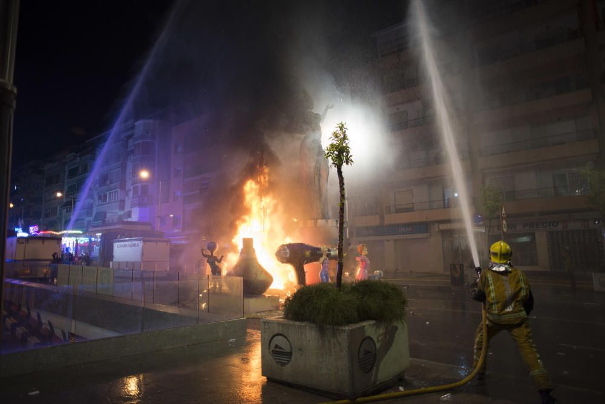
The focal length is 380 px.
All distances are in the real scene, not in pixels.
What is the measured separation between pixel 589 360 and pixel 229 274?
1152cm

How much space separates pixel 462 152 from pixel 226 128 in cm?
1902

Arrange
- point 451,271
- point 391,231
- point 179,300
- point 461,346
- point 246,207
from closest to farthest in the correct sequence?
1. point 461,346
2. point 179,300
3. point 451,271
4. point 246,207
5. point 391,231

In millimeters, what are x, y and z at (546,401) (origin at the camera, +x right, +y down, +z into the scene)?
(2564, 2094, 4031)

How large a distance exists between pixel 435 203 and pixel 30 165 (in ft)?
262

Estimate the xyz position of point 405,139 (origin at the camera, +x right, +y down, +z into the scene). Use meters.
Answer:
(8.98, -5.48, 33.59)

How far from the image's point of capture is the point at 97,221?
58.4 m

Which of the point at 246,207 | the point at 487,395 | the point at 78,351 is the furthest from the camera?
the point at 246,207

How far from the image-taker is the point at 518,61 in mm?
27703

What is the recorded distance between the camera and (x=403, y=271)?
3219 cm

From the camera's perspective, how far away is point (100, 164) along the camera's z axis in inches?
2365

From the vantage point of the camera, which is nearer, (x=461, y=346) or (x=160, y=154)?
(x=461, y=346)

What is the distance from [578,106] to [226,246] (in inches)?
995

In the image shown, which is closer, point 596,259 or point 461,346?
point 461,346

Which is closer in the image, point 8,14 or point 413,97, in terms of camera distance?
point 8,14

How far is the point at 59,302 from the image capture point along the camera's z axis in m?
8.17

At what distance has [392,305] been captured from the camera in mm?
4934

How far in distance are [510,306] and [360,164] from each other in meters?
31.7

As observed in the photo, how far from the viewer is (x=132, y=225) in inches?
1406

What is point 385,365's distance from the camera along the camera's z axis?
4.74 metres

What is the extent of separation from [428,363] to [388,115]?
106 ft

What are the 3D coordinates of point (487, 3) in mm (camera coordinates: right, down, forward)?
(14660, -15764, 30438)

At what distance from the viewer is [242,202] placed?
74.0 feet
